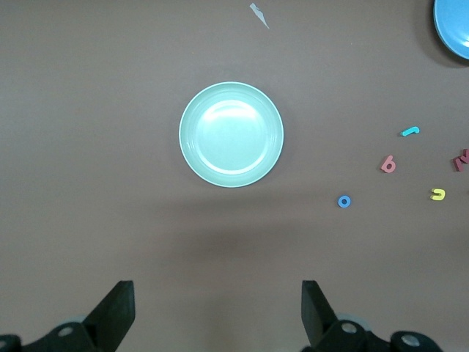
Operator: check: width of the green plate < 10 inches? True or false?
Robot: True.
